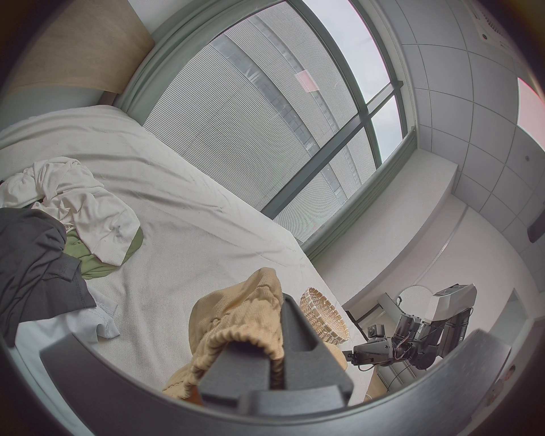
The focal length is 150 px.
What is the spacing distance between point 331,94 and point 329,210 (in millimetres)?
1311

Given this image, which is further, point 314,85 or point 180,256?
point 314,85

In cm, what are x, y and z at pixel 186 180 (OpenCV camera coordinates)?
(-42.9, -18.6, 66.6)

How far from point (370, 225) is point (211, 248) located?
208.8cm

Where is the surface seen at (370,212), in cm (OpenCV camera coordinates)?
(142.8, -7.5, 189.8)

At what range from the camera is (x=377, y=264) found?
156.4cm

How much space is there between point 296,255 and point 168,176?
1022mm

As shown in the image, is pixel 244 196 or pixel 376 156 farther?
pixel 376 156

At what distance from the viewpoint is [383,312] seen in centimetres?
162.0

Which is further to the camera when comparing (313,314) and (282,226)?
(282,226)

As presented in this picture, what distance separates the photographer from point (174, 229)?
0.381 m

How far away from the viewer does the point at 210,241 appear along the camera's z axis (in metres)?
0.476

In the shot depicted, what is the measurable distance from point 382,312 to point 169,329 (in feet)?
8.662

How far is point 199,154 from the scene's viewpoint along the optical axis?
1.019m

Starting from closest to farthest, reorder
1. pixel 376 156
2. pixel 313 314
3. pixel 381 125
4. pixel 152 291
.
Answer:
pixel 152 291 < pixel 313 314 < pixel 381 125 < pixel 376 156

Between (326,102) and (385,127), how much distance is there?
100.8 centimetres

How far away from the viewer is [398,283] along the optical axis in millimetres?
1699

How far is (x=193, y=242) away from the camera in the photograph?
0.409 metres

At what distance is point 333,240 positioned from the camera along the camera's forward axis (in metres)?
1.988

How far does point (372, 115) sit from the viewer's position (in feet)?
4.115

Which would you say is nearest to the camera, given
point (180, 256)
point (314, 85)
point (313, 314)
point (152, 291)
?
point (152, 291)

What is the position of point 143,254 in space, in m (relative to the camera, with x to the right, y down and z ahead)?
(-0.279, 0.079, 0.250)

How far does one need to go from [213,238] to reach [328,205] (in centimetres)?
157.0
